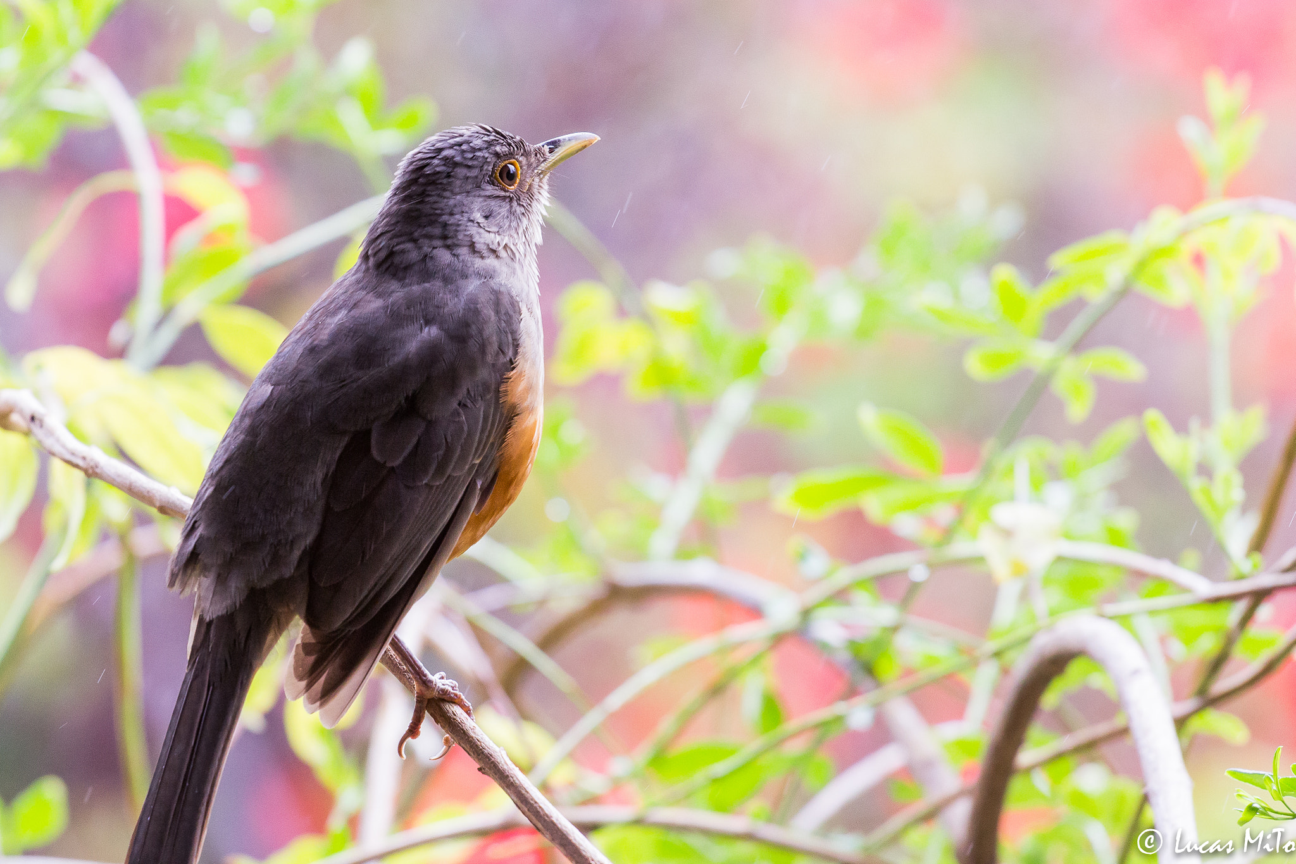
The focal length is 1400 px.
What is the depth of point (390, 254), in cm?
40.6
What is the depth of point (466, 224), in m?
0.419
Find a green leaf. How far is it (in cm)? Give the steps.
Location: (829, 490)
Opposite edges: (775, 504), (893, 475)
Apparent span = √((893 − 775)² + (504 − 475)²) = 122 px
Real span ≈ 3.5 cm
Depth = focal length × real span / apparent span = 1400 × 3.5 / 122 = 40.2 cm
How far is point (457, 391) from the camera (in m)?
0.366
